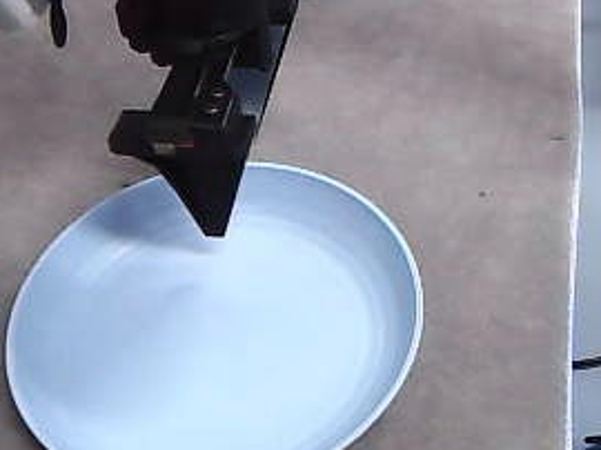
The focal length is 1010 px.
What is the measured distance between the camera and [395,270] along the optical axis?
0.50m

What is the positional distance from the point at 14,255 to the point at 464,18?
1.005 ft

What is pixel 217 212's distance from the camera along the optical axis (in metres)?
0.49

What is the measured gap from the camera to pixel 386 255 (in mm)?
507

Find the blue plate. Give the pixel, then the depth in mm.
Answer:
(212, 335), 502 mm

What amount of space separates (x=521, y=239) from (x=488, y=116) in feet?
0.30

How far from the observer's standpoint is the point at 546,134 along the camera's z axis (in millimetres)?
567

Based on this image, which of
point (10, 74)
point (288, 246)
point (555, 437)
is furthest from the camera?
point (10, 74)

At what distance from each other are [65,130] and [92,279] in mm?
127

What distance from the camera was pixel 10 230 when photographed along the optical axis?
0.57 metres

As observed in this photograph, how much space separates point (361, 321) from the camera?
495 mm

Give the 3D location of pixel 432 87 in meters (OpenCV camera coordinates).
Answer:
(0.078, -0.080, 0.605)

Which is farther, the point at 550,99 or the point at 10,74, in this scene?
the point at 10,74

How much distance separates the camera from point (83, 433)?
1.532 feet

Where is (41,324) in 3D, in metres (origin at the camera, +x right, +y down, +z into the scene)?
(-0.129, 0.050, 0.505)

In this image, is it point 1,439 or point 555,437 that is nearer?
point 555,437

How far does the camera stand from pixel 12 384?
472mm

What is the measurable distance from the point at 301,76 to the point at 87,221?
6.62 inches
